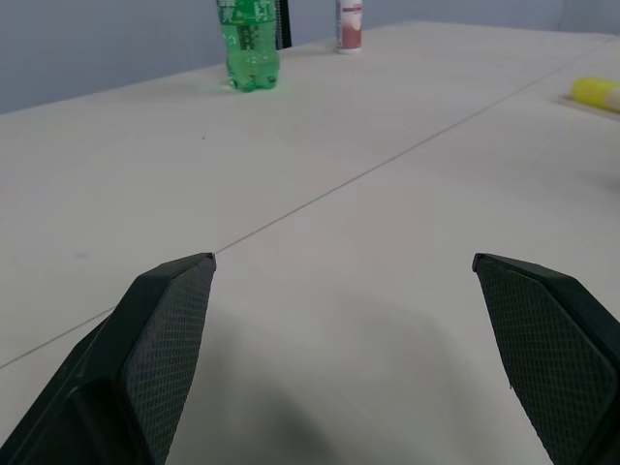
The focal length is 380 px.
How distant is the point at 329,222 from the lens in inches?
8.33

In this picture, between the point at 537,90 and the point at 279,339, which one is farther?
the point at 537,90

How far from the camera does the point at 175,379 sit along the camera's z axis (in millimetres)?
74

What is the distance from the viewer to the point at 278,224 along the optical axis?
0.696 feet

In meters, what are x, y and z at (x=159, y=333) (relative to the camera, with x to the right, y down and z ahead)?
(-0.026, 0.017, 0.067)

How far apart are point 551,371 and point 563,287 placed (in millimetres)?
16

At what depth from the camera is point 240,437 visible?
114mm

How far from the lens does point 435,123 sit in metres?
0.326

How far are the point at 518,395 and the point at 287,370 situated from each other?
0.074 m

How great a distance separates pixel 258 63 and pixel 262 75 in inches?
0.50

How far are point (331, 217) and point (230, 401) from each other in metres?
0.118

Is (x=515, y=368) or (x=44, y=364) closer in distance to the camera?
(x=515, y=368)

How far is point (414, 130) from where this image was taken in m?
0.316

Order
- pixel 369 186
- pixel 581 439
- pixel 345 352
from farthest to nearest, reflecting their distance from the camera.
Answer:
pixel 369 186 → pixel 345 352 → pixel 581 439

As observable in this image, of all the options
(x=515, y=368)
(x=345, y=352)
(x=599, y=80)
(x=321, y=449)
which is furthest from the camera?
(x=599, y=80)

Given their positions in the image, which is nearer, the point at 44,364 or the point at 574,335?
the point at 574,335

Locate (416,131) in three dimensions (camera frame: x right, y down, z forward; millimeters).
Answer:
(87, -85, 313)

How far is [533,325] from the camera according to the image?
3.00 inches

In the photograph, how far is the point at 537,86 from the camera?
1.307ft

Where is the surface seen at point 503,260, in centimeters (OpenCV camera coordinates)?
(4.6, 0.6, 9.1)

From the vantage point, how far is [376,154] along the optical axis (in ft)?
0.918

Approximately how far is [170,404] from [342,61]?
540 millimetres

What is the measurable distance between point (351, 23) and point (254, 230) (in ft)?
1.525
